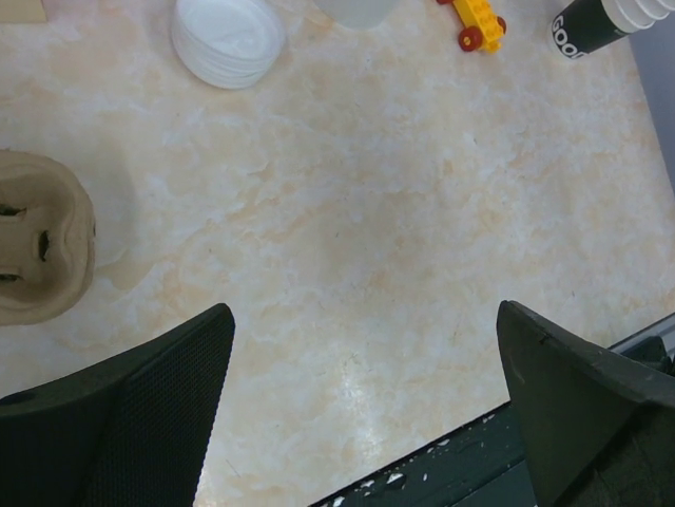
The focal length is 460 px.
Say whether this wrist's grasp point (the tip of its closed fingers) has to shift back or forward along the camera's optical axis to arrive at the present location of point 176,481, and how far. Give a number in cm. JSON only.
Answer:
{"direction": "back", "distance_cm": 4.3}

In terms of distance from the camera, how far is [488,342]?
51.0 centimetres

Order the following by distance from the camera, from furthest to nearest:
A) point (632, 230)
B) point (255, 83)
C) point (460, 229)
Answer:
point (632, 230)
point (460, 229)
point (255, 83)

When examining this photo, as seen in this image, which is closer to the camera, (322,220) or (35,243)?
(35,243)

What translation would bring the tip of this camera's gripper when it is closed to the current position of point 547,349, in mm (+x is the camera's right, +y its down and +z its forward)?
(41, 3, -44)

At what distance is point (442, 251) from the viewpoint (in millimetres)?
502

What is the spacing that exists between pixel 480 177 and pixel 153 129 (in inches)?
14.07

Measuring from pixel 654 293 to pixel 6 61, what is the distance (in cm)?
80.0

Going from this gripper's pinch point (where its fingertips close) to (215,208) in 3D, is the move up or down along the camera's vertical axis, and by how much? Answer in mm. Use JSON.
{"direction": "up", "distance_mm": 59}

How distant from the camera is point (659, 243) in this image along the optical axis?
0.66m

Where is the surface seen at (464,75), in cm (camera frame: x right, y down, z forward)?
(15.6, -21.8, 54.9)

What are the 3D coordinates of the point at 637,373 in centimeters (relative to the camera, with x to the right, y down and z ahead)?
(5.8, 2.3, 8.4)

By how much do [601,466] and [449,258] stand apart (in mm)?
432

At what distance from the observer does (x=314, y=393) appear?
426mm

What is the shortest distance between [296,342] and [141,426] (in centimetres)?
34.0

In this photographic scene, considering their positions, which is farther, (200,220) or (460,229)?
(460,229)

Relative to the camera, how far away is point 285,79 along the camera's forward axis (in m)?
0.46

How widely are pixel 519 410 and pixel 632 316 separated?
60.9cm

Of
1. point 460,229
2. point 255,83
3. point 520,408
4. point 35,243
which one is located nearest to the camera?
point 520,408

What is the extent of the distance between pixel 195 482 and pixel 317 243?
336 mm

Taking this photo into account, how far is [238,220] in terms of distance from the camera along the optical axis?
42.1 cm

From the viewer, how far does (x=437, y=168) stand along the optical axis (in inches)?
20.23

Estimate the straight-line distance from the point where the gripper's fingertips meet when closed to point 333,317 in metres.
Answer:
0.30

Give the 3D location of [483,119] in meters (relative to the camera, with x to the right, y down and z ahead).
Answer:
(0.181, -0.165, 0.552)

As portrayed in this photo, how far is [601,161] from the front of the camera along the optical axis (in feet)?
2.07

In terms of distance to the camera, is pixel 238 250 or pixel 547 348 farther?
pixel 238 250

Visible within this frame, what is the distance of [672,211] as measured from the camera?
682 millimetres
